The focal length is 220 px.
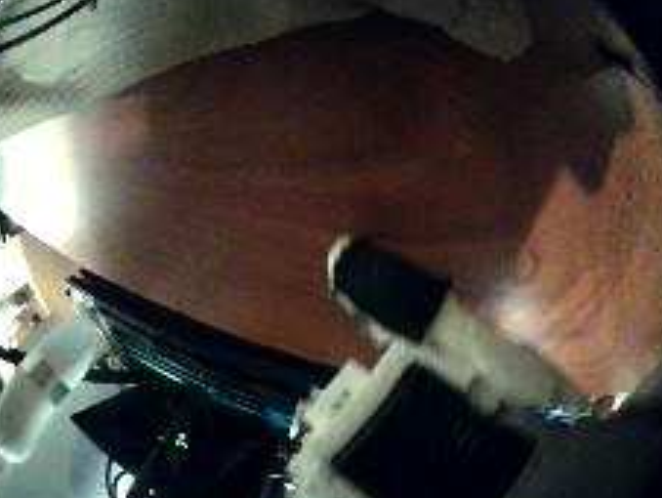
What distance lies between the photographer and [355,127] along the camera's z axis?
0.057m

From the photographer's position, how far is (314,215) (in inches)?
2.67

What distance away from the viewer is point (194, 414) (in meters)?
0.254

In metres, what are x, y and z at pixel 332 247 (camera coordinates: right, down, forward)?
(0.001, -0.001, 0.071)

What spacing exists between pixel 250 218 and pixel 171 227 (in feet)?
0.128

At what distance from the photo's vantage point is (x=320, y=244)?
0.072 meters

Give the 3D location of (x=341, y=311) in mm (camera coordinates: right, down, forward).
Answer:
(4, 24, 82)

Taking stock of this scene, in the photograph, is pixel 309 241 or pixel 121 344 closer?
pixel 309 241

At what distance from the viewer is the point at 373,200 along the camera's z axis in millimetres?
64

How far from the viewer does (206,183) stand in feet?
0.221

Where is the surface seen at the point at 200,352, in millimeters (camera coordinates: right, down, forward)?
(-145, 116, 204)

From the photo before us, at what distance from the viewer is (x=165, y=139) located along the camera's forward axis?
0.062 m

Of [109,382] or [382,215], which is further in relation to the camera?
[109,382]

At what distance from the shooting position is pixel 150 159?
0.215ft

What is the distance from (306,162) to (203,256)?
2.19 inches

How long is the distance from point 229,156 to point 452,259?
0.078 metres

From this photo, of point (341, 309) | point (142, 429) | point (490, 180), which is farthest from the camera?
point (142, 429)

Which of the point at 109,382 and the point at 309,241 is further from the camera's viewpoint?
the point at 109,382

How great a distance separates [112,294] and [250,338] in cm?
31.2

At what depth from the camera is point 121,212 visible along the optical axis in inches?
3.06

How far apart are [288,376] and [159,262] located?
173mm

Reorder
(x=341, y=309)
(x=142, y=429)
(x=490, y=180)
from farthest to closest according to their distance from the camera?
(x=142, y=429) > (x=341, y=309) > (x=490, y=180)

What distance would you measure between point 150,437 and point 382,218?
479 mm
